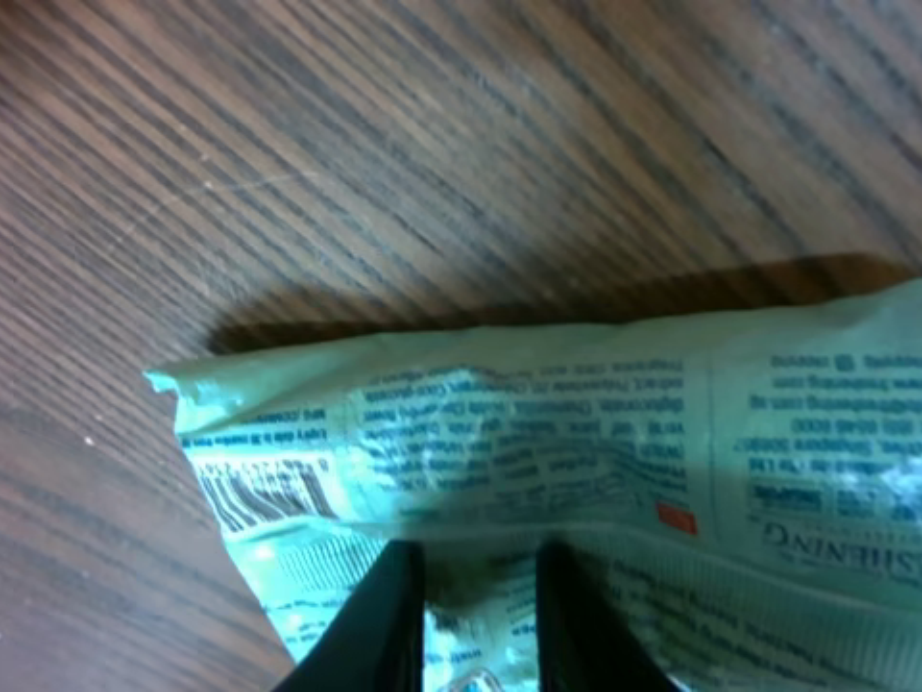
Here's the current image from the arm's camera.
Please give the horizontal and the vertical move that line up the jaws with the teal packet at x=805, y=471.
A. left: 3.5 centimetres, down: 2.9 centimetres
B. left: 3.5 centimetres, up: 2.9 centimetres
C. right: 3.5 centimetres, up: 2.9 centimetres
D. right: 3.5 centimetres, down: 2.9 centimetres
C.
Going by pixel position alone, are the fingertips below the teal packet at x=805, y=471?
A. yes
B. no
A.
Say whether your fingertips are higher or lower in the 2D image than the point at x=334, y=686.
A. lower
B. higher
B.
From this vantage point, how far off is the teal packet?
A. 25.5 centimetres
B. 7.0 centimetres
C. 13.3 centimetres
B.
